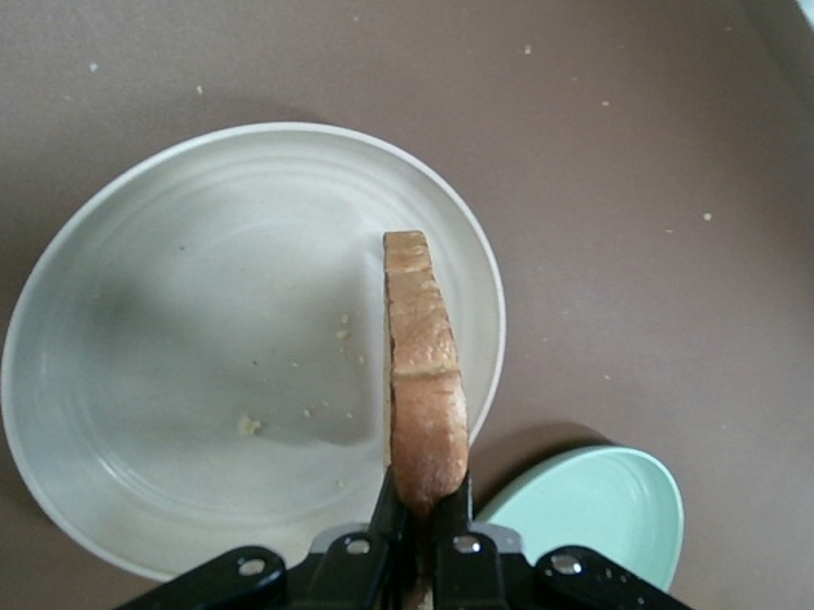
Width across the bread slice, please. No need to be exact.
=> 17 millimetres
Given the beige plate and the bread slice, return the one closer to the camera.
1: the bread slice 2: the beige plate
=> 1
